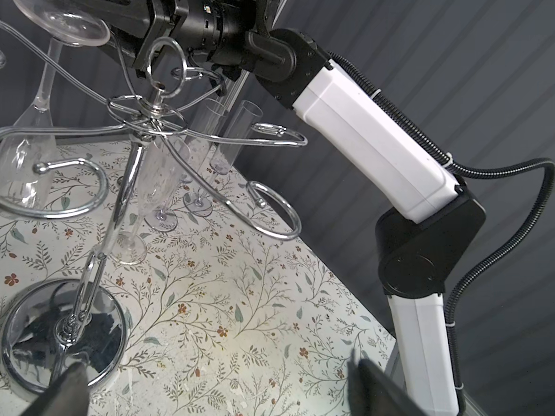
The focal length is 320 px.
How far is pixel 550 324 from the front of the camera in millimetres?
712

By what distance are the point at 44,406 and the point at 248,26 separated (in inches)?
13.81

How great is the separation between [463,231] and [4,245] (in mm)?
564

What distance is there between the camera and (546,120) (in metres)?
0.644

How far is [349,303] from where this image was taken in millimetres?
775

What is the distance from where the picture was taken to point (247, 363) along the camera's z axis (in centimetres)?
50.7

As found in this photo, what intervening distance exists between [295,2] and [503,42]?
0.435m

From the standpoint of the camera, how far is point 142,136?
20.7cm

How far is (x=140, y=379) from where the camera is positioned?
0.393 meters

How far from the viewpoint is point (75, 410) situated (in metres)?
0.078

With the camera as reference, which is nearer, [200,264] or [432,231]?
[432,231]

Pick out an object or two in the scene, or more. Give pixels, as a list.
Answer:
- wine glass (44,83)

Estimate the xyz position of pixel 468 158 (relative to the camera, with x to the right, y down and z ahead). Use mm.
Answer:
(368, -94, 707)

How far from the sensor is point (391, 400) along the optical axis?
0.082 m

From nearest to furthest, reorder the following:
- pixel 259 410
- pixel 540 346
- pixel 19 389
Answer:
1. pixel 19 389
2. pixel 259 410
3. pixel 540 346

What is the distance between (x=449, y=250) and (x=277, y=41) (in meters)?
0.267

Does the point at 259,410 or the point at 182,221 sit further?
the point at 182,221

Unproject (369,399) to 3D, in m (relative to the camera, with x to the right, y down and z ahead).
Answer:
(0.023, 0.046, 0.089)
